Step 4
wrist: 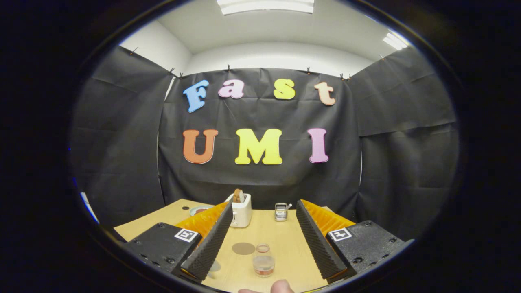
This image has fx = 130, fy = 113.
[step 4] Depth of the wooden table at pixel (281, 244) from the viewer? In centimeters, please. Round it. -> 42 cm
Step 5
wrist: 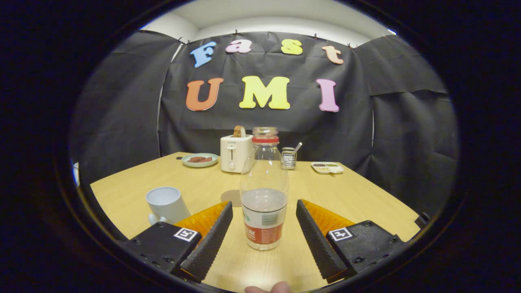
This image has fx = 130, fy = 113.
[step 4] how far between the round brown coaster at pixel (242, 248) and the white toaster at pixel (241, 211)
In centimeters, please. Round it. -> 21 cm
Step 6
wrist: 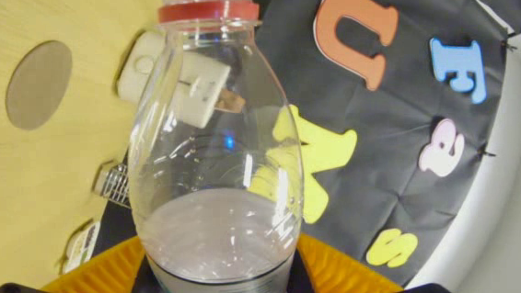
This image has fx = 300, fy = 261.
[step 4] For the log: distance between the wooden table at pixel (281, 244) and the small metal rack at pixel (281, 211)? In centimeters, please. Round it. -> 26 cm
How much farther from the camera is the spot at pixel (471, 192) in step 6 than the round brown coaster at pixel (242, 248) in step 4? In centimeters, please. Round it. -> 88 cm
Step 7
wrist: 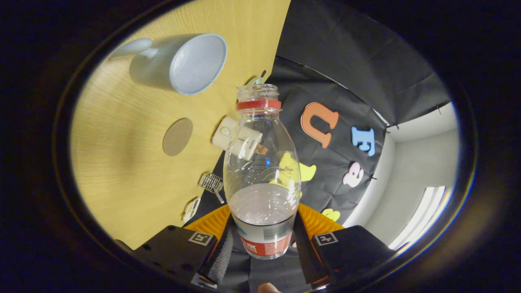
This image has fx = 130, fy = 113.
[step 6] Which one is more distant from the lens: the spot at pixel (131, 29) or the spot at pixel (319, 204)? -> the spot at pixel (319, 204)
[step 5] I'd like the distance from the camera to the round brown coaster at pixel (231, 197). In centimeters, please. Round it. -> 33 cm
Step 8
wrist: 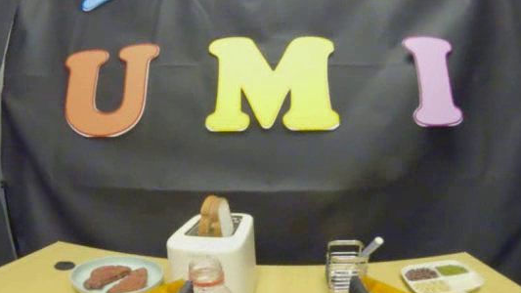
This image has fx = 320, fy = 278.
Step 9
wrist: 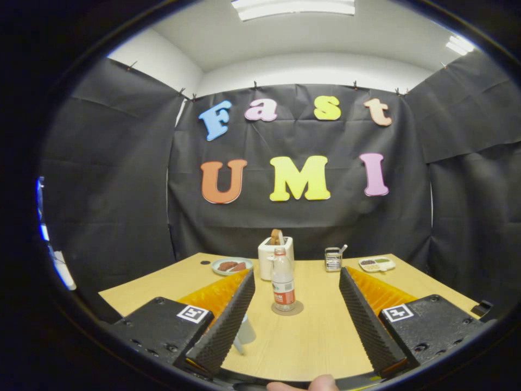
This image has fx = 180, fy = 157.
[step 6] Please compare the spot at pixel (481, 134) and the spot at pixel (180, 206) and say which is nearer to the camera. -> the spot at pixel (180, 206)
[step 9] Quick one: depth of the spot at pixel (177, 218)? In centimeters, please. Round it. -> 116 cm
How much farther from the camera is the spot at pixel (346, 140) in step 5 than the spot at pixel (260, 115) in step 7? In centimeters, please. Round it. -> 73 cm
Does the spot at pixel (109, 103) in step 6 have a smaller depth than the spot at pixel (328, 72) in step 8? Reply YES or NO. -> YES
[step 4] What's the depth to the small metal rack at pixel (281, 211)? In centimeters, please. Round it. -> 67 cm
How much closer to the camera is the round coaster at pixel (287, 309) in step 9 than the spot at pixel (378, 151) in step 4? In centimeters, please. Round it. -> 38 cm
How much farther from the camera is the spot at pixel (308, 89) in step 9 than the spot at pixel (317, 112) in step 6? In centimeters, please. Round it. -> 22 cm
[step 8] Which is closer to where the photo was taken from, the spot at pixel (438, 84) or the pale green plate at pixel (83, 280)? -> the pale green plate at pixel (83, 280)
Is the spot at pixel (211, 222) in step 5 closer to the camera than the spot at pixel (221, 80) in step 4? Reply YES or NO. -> YES
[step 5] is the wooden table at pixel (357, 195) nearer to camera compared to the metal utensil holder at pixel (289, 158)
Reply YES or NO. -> YES
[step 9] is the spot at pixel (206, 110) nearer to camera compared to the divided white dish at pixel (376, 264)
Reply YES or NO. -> NO
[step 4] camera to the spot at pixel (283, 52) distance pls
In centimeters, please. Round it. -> 118 cm
